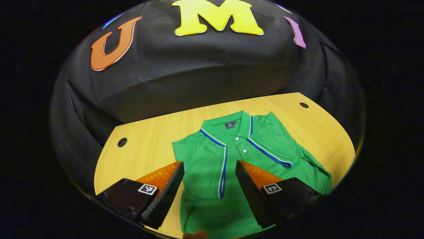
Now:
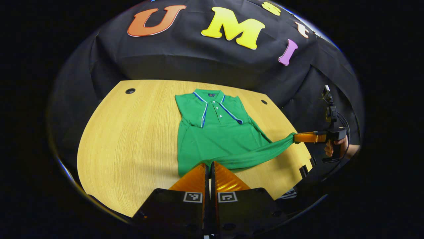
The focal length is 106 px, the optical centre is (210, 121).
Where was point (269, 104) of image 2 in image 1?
[310, 106]
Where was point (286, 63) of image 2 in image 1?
[303, 45]
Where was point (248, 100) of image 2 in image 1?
[286, 110]
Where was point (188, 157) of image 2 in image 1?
out of view
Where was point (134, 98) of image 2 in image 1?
[126, 153]
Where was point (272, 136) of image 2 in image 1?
[332, 165]
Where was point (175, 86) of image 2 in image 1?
[174, 123]
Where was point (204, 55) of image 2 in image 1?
[196, 64]
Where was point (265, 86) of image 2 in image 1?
[295, 81]
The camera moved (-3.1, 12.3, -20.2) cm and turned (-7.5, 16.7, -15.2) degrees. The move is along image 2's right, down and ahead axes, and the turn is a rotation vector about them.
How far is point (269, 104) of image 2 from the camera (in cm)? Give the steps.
Match in image 1: (310, 106)
Lens distortion: too large to triangulate
Estimated depth ~ 66.2 cm
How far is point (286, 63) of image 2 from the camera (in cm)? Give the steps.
Match in image 1: (303, 45)
Lens distortion: too large to triangulate
Estimated depth ~ 51.9 cm
